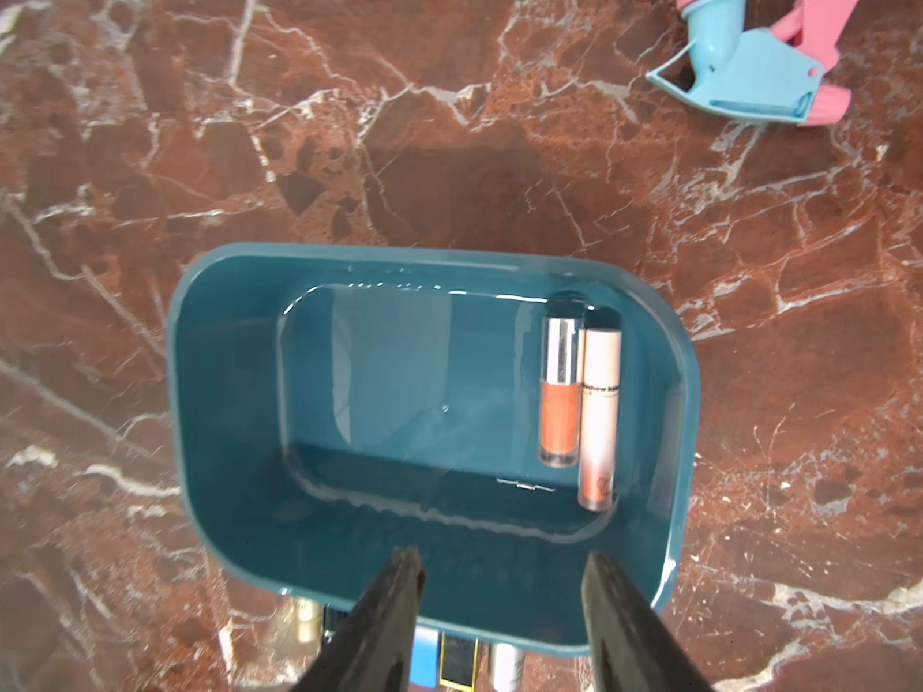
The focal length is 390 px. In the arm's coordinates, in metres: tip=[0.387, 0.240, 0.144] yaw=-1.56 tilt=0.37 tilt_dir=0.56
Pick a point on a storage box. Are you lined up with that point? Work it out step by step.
Storage box: at (377, 389)
Where the gripper would land: (546, 415)
Offset right in the image ≈ -0.107 m
Offset up in the image ≈ 0.002 m
Image right, in the arm's axes = (cos(yaw), sin(yaw)) = (cos(-1.56), sin(-1.56)) = (0.011, -1.000)
Image up, in the arm's axes = (-sin(yaw), cos(yaw)) = (1.000, 0.011)
Move = offset right · image right + offset up · image up = -0.107 · (0.011, -1.000) + 0.002 · (1.000, 0.011) = (0.001, 0.107) m
Target = tip + move = (0.387, 0.240) + (0.001, 0.107) = (0.388, 0.347) m
Length of the move = √(0.001² + 0.107²) = 0.107 m
Lined up (within 0.02 m)? 0.107 ≥ 0.02, so no
